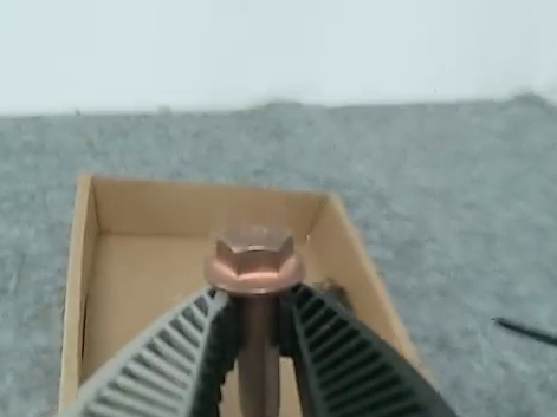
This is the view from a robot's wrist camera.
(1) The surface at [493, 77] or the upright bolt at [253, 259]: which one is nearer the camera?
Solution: the upright bolt at [253, 259]
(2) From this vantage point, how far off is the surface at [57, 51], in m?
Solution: approximately 0.40 m
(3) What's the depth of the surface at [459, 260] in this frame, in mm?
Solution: approximately 364 mm
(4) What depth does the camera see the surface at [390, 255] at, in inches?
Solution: approximately 14 in
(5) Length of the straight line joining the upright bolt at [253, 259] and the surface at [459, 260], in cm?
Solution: approximately 29 cm
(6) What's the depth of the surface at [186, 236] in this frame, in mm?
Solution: approximately 324 mm
